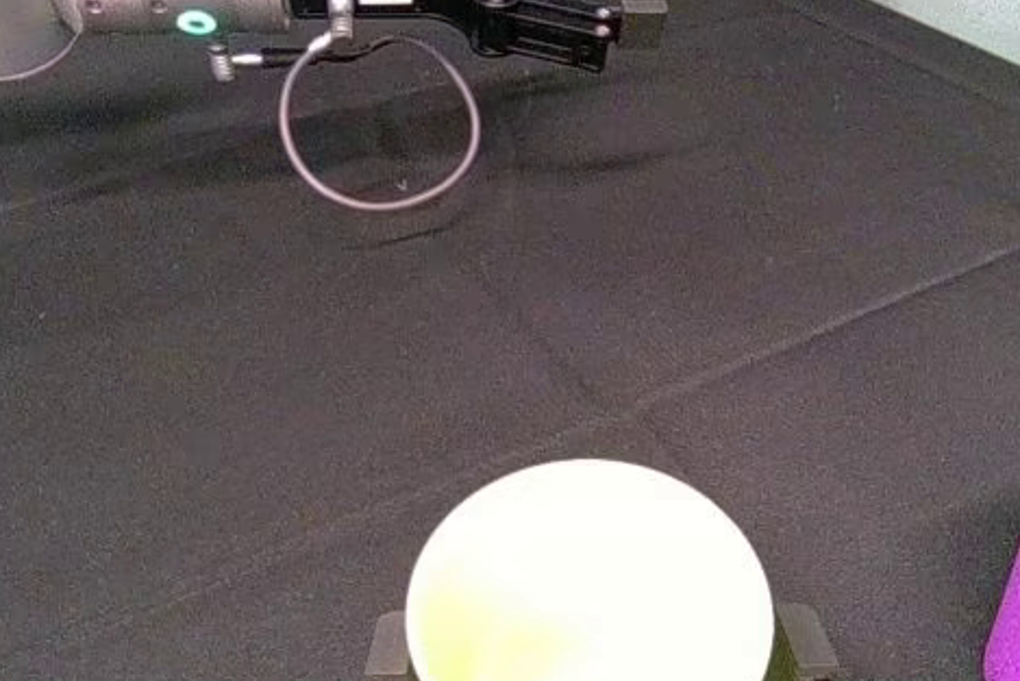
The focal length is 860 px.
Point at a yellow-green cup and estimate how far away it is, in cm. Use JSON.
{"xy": [592, 612], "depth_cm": 17.5}
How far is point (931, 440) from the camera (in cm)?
28.2
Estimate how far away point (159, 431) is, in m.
0.299
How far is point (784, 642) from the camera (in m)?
0.167
